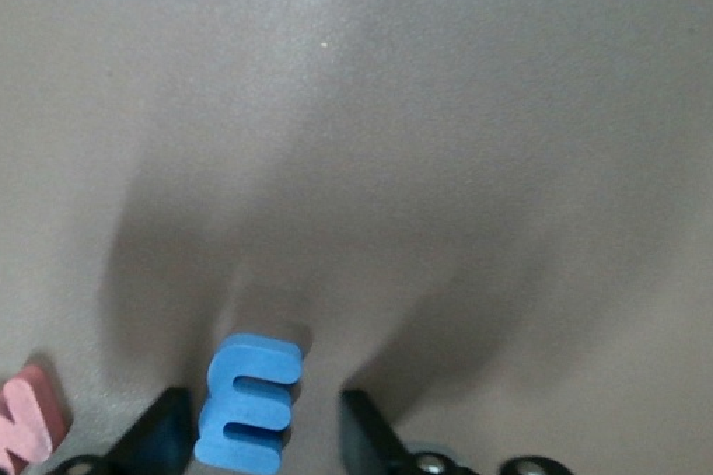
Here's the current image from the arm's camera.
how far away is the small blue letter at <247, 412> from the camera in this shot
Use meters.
It's about 0.143 meters away.
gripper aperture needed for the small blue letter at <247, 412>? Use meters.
My estimate is 0.022 meters.
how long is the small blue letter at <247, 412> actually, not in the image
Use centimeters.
I'd guess 3.8 centimeters.
